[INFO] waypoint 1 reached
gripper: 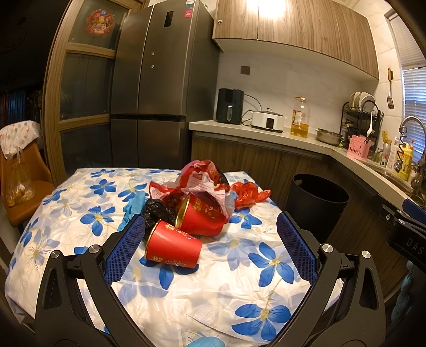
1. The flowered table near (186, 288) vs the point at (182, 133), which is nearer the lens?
The flowered table near (186, 288)
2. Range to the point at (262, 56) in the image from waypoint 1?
1.229 metres
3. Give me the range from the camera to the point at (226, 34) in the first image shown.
0.962 metres
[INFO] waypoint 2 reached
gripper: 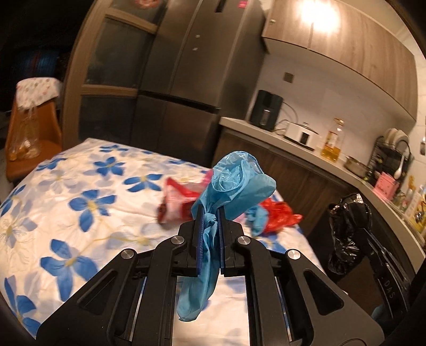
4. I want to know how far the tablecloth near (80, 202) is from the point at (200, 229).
0.271 metres
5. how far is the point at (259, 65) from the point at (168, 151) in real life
1.072 metres
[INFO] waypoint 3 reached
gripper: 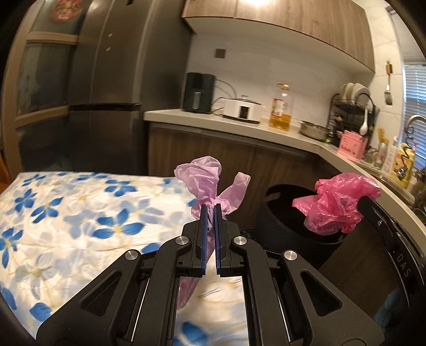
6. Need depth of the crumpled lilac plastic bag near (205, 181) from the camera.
0.144 metres
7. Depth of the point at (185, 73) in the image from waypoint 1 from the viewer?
0.860 metres
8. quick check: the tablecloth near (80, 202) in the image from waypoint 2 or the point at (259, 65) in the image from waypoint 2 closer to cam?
The tablecloth near (80, 202) in the image from waypoint 2
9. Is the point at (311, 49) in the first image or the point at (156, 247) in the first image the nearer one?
The point at (156, 247) in the first image
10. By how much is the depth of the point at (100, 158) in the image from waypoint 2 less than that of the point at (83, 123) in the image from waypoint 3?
0.416 metres
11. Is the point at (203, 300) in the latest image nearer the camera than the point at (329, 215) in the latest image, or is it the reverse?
The point at (329, 215) in the latest image
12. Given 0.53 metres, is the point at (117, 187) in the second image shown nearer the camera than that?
Yes
